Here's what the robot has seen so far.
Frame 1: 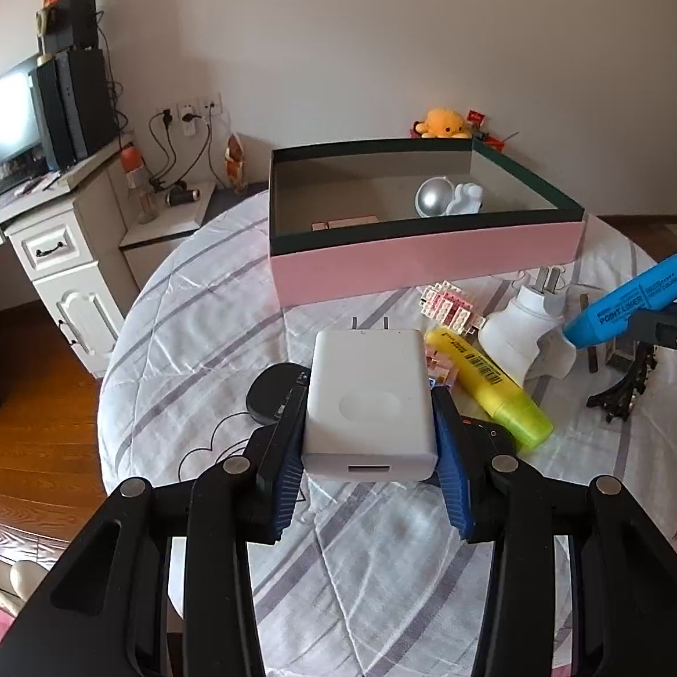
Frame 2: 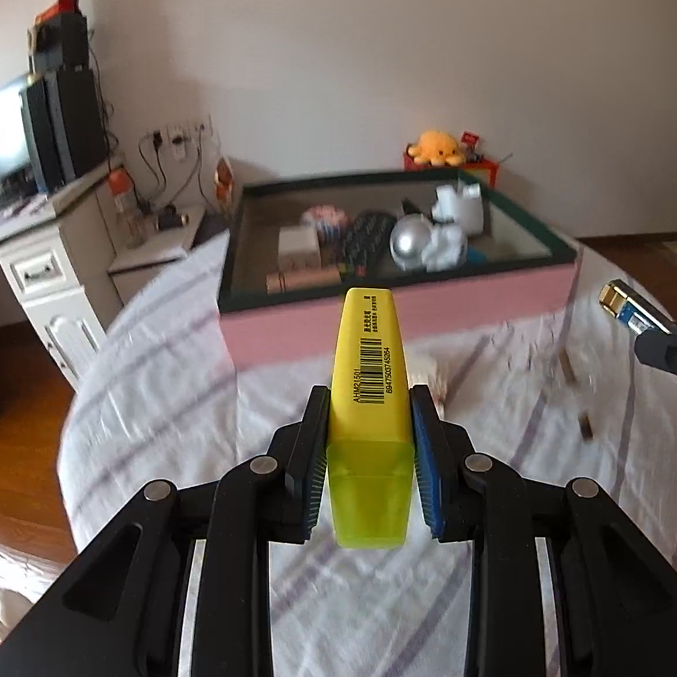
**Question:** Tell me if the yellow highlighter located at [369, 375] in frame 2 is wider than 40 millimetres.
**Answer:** Nope

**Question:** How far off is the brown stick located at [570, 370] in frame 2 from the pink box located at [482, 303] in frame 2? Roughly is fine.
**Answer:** ~82 millimetres

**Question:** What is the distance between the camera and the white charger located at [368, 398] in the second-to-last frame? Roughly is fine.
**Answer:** About 104 millimetres from the camera.

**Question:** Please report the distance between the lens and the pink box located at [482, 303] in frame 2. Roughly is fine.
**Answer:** Roughly 256 millimetres.

